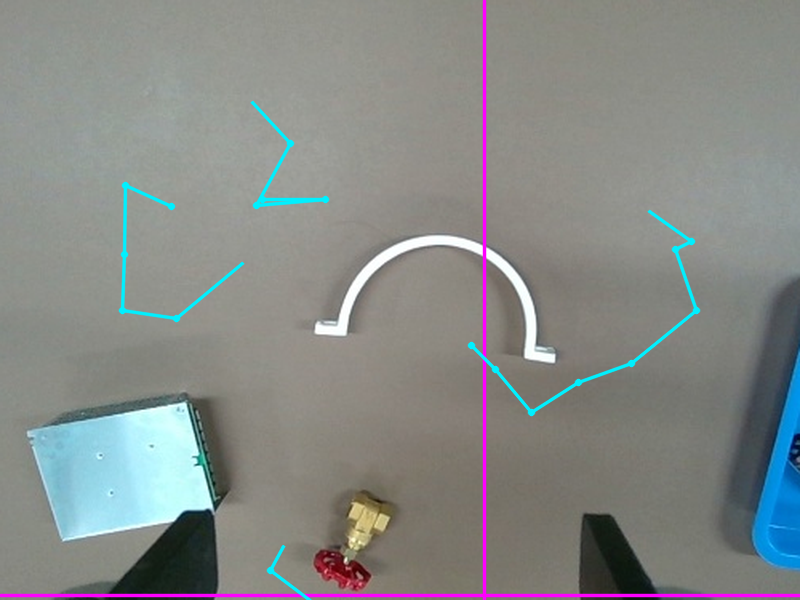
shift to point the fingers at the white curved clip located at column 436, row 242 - Right: 0.9 centimeters, then up: 8.9 centimeters
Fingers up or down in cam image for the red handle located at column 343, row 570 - Down
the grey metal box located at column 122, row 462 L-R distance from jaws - Left: 24.4 centimeters
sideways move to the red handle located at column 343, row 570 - Left: 7.0 centimeters
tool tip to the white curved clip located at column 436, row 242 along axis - 33.8 centimeters
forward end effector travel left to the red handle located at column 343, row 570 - 34.7 centimeters
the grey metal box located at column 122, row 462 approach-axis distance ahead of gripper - 32.6 centimeters
